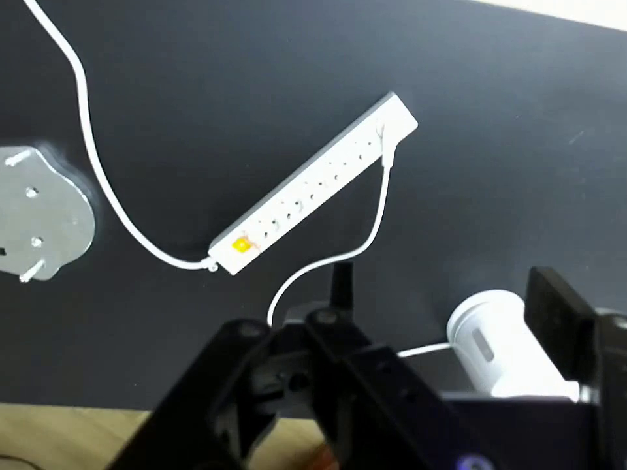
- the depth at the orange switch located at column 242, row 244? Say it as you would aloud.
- Six hundred sixty-eight millimetres.
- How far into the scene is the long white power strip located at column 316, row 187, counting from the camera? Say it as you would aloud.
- Six hundred forty-six millimetres.
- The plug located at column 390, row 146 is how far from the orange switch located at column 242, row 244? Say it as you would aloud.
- Two hundred forty millimetres.
